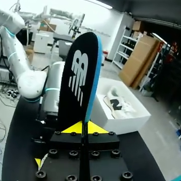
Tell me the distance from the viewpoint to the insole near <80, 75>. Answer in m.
The estimated depth of the insole near <80, 75> from the camera is 0.12 meters.
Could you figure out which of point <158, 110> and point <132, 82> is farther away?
Ranking point <158, 110> and point <132, 82> by depth, the farther comes out as point <132, 82>.
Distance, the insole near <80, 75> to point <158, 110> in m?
As the crow flies, the insole near <80, 75> to point <158, 110> is 3.32 meters.
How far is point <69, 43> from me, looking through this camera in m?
The range from the camera to point <69, 43> is 2.26 meters.
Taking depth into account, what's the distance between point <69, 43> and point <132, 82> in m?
The Euclidean distance from point <69, 43> to point <132, 82> measures 2.34 meters.
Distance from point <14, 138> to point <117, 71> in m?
Going straight from point <117, 71> to point <14, 138> covers 4.38 meters.
